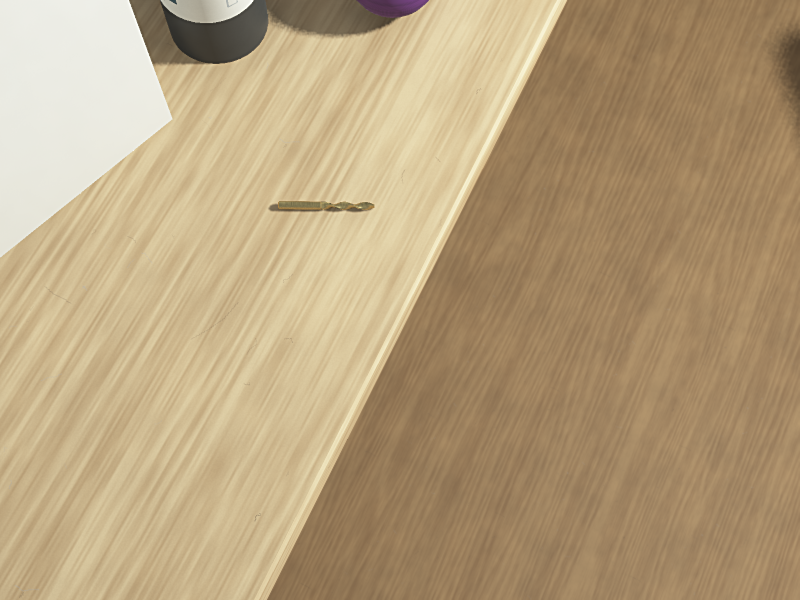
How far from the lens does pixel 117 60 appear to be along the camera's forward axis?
515 millimetres

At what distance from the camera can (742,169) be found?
60.71 inches

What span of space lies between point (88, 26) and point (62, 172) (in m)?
0.10

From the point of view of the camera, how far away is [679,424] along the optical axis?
1398 mm

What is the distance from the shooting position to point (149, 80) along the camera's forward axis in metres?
0.55

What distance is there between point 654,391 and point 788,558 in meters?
0.28

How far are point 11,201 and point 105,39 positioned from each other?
4.03 inches

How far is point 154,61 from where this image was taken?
0.60 metres

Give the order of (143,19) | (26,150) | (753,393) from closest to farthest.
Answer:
(26,150), (143,19), (753,393)

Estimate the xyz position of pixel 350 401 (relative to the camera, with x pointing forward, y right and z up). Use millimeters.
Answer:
(532, -26, -53)

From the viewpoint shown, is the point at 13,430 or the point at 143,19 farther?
the point at 143,19

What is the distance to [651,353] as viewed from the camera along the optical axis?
1.43 m

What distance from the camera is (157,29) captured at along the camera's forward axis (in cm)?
61.3

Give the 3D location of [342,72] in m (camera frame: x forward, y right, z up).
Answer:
(0.605, -0.034, 0.136)

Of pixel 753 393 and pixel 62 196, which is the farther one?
pixel 753 393

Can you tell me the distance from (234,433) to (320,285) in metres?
0.09

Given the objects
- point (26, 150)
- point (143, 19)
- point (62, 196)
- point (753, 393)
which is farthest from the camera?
point (753, 393)

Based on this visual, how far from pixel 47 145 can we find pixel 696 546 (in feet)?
3.54

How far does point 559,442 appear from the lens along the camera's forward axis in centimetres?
138.6

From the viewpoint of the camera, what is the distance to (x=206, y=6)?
55.4 centimetres

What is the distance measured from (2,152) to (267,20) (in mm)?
189

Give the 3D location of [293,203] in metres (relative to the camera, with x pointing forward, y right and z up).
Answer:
(0.568, -0.060, 0.054)

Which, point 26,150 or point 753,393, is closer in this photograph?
point 26,150
